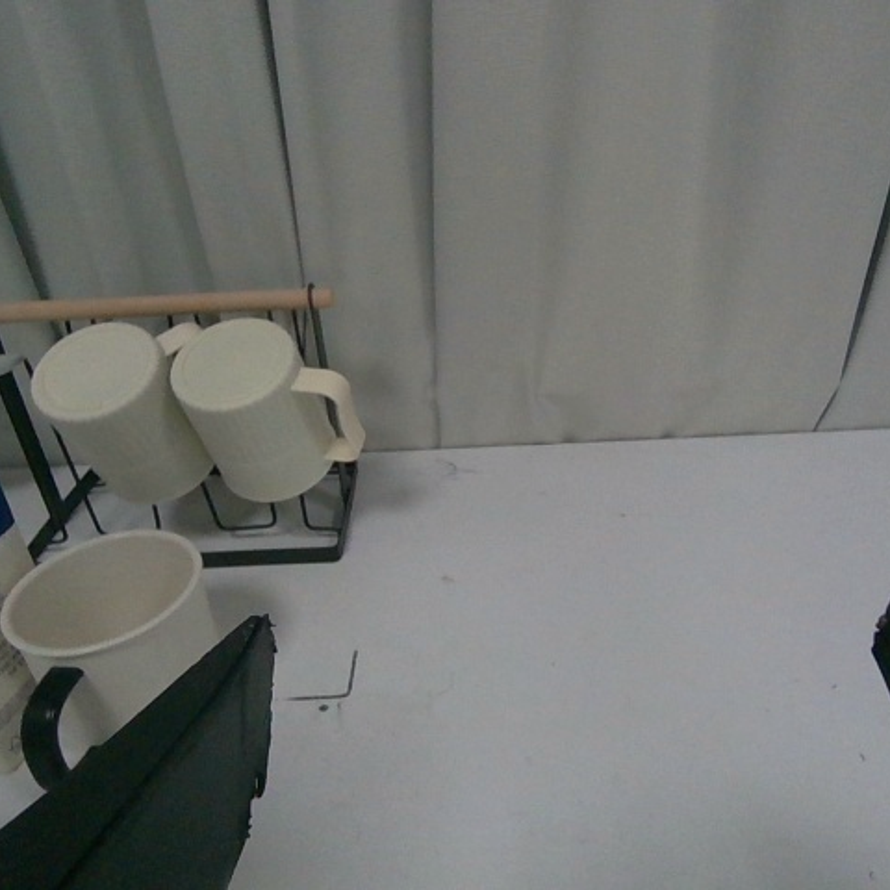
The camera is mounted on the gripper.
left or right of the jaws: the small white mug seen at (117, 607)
left
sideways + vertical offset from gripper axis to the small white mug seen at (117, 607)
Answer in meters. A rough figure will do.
0.22m left, then 0.22m down
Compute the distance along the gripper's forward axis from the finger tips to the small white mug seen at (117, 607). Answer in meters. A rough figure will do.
0.24m
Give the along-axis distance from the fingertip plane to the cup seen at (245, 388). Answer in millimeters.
310mm
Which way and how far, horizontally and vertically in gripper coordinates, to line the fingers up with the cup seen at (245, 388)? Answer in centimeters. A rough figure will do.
15cm left, then 11cm down
